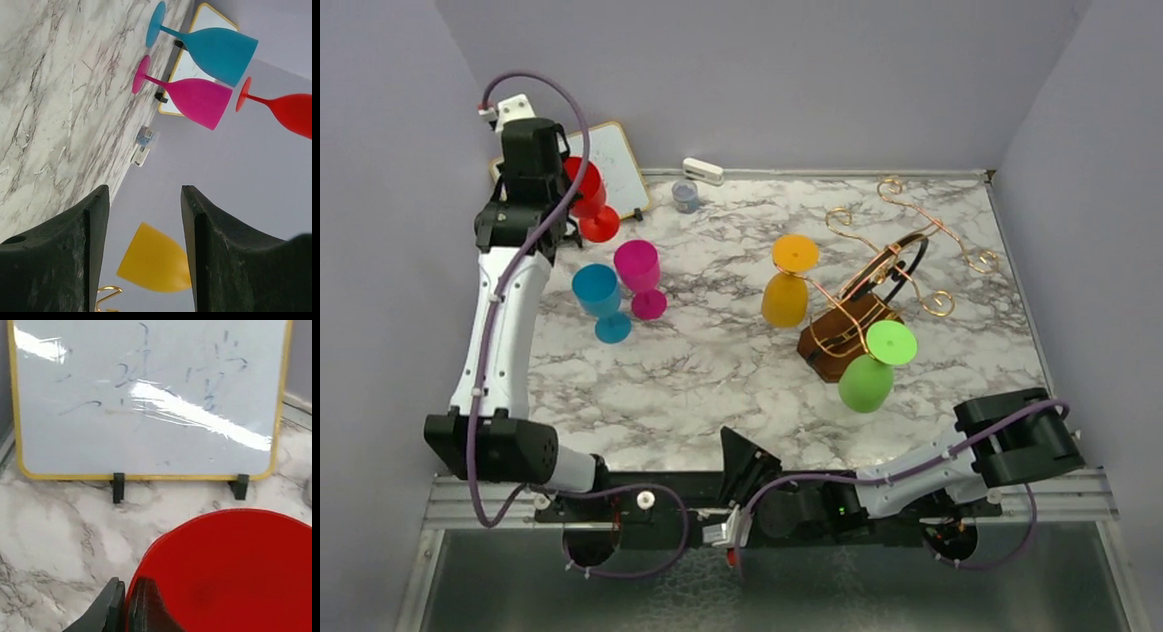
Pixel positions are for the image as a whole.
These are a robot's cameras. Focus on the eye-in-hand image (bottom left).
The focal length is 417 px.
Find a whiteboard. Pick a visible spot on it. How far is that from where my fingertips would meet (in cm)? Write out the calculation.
Where the fingertips would meet: at (131, 587), depth ≈ 14.9 cm
Whiteboard: at (148, 375), depth ≈ 44.8 cm
Ahead = object depth - fingertip depth = 44.8 - 14.9 = 29.9 cm
Right of the fingertips ≈ 0.4 cm
Down from the fingertips ≈ -19.1 cm
Straight-line distance = √(ahead² + right² + down²) = √(29.9² + 0.4² + (-19.1)²) = 35.5 cm
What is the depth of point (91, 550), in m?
0.48
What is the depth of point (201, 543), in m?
0.16
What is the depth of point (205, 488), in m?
0.52
